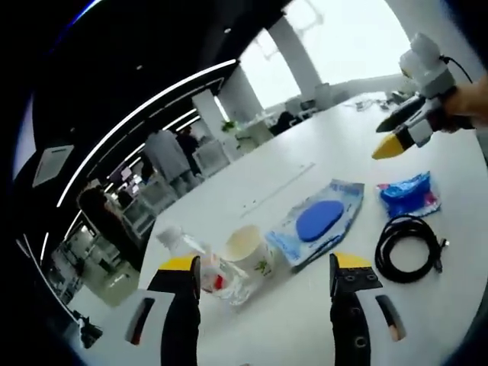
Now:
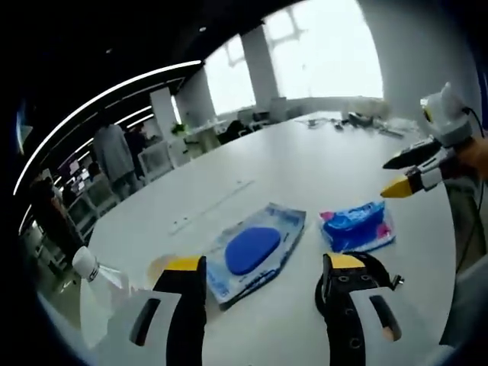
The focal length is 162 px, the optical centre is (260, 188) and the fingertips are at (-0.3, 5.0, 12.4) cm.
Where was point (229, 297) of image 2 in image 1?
[301, 261]
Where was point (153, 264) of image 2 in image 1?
[231, 237]
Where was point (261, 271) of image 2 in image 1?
[329, 237]
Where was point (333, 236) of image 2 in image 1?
[389, 203]
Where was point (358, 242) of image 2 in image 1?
[410, 209]
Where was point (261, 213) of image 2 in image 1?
[326, 189]
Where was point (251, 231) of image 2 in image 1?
[317, 204]
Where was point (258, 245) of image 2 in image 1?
[325, 215]
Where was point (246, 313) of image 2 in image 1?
[316, 273]
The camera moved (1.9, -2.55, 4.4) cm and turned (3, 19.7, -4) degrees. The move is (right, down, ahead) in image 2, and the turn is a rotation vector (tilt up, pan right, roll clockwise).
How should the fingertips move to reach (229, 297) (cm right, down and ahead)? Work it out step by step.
In image 1: (301, 261)
Lens distortion: too large to triangulate
Depth by eye ≈ 18.7 cm
Right of the camera ≈ -4.3 cm
Down from the camera ≈ 15.4 cm
Offset = (right, down, depth) − fingertips = (-4.3, 15.4, 18.7) − (-0.3, 5.0, 12.4) = (-4.0, 10.4, 6.3) cm
Between the fingers? no
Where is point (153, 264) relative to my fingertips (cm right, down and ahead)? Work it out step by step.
In image 1: (231, 237)
Lens distortion: too large to triangulate
Depth by eye ≈ 17.7 cm
Right of the camera ≈ -15.4 cm
Down from the camera ≈ 11.0 cm
Offset = (right, down, depth) − fingertips = (-15.4, 11.0, 17.7) − (-0.3, 5.0, 12.4) = (-15.1, 6.0, 5.3) cm
Between the fingers? no
